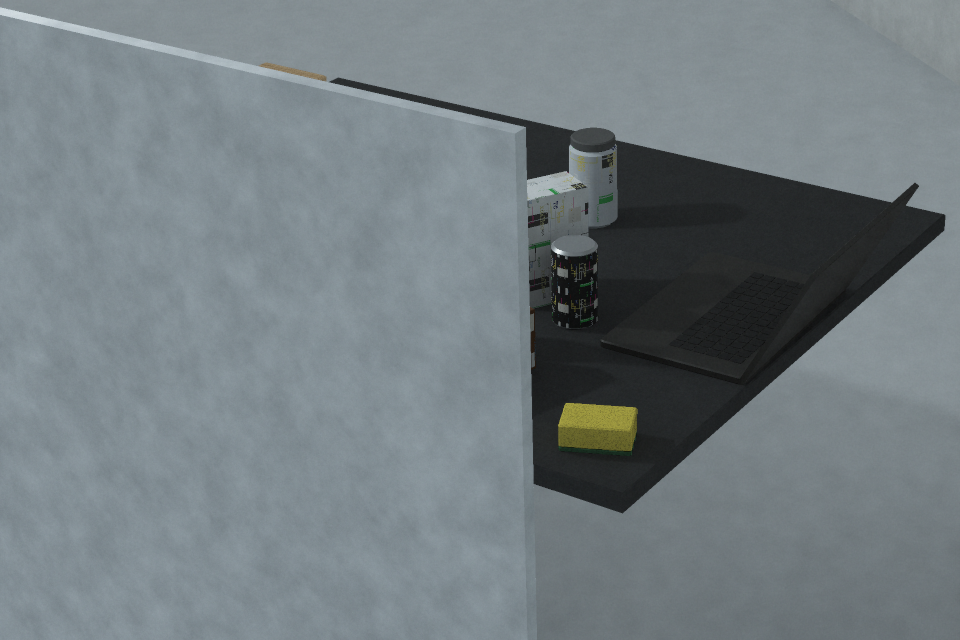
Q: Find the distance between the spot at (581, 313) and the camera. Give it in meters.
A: about 2.98 metres
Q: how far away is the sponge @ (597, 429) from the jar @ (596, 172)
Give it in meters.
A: about 0.68 metres
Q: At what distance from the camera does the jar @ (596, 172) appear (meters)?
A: about 3.25 metres
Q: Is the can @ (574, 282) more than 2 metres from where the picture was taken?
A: yes
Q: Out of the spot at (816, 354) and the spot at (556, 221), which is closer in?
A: the spot at (556, 221)
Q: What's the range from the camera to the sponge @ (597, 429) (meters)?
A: about 2.67 metres
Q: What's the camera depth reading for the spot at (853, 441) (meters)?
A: about 4.49 metres
